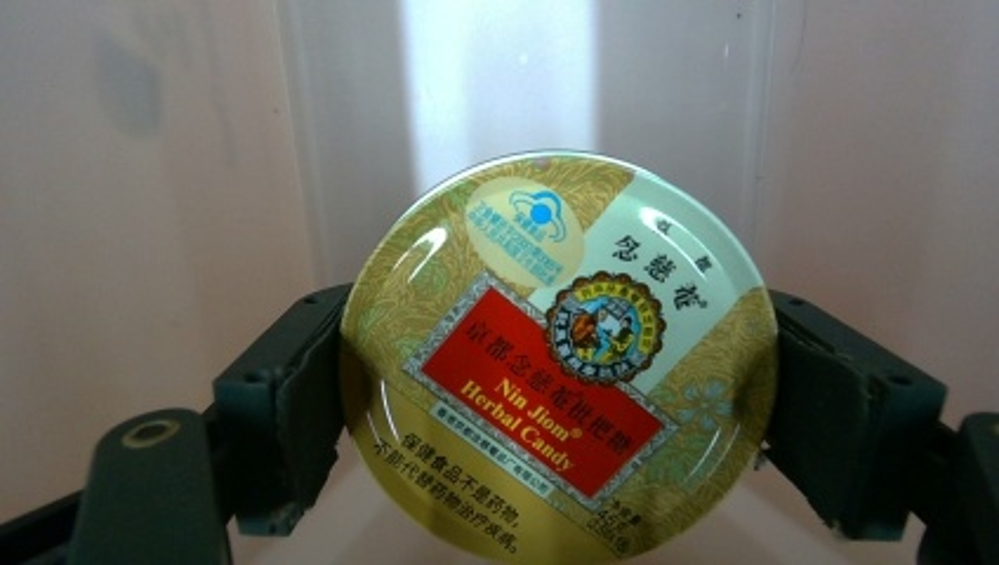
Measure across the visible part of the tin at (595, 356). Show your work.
Actual size: about 6.0 cm
Endpoints: (342, 356), (773, 356)
Apparent size = 773 - 342 = 431 px
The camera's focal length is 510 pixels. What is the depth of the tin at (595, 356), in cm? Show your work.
Distance from the camera = focal length * actual size / apparent size = 510 * 6.0 / 431 = 7.1 cm
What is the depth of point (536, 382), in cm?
6.9
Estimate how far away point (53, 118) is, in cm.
15.8
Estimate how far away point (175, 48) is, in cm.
15.2
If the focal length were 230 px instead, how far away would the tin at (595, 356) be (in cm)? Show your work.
Distance from the camera = focal length * actual size / apparent size = 230 * 6.0 / 431 = 3.2 cm
